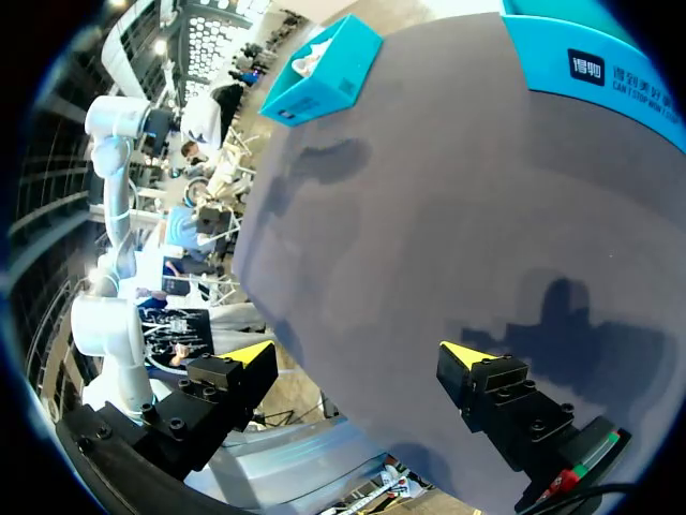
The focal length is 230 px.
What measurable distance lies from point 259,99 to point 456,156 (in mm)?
6469

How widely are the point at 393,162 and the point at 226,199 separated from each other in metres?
2.88

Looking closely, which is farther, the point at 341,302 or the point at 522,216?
the point at 341,302

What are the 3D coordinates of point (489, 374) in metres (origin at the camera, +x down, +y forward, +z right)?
(0.040, 0.063, 0.047)

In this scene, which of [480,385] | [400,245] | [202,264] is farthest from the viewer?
[202,264]

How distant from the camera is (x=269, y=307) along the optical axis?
620mm

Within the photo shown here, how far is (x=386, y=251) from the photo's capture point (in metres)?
0.35

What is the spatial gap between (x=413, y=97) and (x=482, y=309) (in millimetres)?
396

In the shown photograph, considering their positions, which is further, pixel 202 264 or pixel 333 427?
pixel 202 264

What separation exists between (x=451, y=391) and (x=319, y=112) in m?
0.68

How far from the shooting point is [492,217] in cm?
24.4

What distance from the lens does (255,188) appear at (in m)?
0.86

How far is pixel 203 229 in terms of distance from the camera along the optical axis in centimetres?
225.6

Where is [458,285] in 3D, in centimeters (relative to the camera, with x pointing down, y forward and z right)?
(2.8, 26.9, 12.9)

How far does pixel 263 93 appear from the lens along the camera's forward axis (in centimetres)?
431.0

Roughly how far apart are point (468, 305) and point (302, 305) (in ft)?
1.19

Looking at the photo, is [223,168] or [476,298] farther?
[223,168]

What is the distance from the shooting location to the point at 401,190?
0.35m

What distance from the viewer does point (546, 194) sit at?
0.633 feet

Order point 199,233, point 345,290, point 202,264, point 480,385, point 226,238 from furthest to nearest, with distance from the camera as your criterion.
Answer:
point 202,264, point 226,238, point 199,233, point 345,290, point 480,385

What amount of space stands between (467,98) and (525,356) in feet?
1.28

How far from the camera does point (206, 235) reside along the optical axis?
2433 mm

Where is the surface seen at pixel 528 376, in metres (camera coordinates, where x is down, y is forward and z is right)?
(0.132, 0.185, 0.202)
